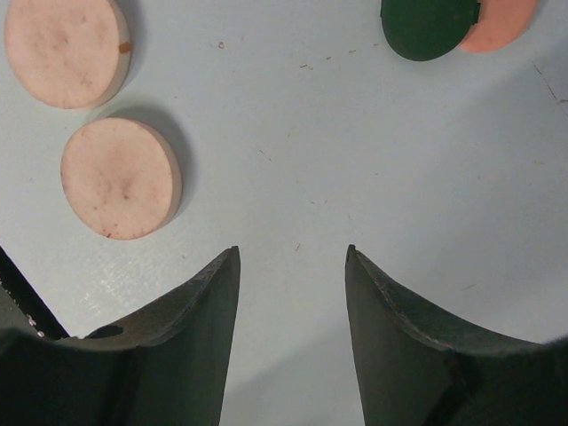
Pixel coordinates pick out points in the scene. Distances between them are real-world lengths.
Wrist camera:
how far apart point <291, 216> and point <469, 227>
Approx. 0.117 meters

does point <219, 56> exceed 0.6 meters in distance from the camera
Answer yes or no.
No

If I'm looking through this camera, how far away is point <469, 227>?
Approx. 0.242 meters

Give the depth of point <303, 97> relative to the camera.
Approx. 0.248 meters

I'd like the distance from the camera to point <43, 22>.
Approx. 0.261 meters

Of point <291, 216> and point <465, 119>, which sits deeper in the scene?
Point <291, 216>

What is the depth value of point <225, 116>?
Approx. 0.261 meters

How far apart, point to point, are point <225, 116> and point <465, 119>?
Approx. 0.154 meters

